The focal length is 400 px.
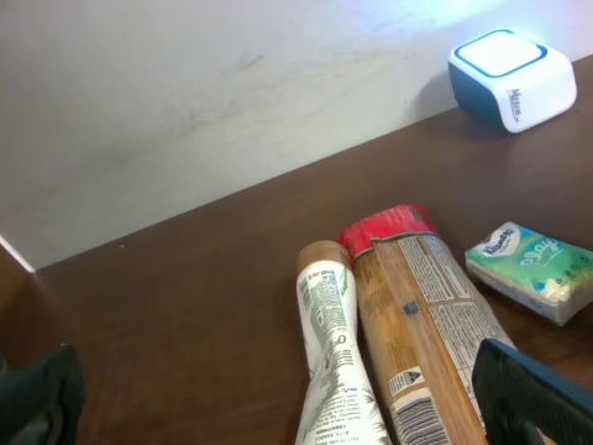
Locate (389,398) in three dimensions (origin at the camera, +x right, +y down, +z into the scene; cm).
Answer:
(5.3, 10.1, 23.2)

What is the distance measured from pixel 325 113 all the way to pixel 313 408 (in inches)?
17.41

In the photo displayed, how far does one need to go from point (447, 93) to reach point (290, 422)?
49.3cm

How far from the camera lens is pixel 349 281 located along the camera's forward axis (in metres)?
0.308

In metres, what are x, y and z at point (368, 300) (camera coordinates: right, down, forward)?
(0.053, 0.058, 0.296)

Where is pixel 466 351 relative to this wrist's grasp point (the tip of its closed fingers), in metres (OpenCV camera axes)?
(0.100, 0.039, 0.134)

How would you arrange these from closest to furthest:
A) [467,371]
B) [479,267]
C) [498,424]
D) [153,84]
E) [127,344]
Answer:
[498,424] < [467,371] < [479,267] < [127,344] < [153,84]

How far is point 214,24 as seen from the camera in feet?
1.701

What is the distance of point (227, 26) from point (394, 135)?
27.4 cm

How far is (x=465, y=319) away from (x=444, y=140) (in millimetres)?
329

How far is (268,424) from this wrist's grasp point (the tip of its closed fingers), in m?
0.212

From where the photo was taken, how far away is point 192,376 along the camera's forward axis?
1.130 feet

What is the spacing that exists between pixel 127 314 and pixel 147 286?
0.158ft

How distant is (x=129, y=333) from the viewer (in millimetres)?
435

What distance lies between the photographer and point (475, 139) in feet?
1.615

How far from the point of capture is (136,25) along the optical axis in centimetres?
51.5

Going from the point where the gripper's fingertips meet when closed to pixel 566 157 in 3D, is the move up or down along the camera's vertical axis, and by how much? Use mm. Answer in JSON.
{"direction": "up", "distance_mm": 97}

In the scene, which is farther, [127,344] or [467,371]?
[127,344]

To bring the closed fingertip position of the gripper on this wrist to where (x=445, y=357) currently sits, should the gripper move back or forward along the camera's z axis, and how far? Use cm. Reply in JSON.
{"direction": "forward", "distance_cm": 13.4}

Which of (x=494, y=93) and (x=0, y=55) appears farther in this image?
(x=0, y=55)

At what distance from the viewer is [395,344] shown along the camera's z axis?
25.3cm

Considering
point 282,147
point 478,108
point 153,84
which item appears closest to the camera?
point 478,108

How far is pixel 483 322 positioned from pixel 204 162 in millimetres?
476

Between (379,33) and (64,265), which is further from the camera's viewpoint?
(64,265)

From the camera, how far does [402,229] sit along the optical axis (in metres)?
0.337

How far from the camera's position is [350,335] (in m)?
0.266

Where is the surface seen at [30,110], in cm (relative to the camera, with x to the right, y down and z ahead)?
(-38.8, -16.3, 56.5)
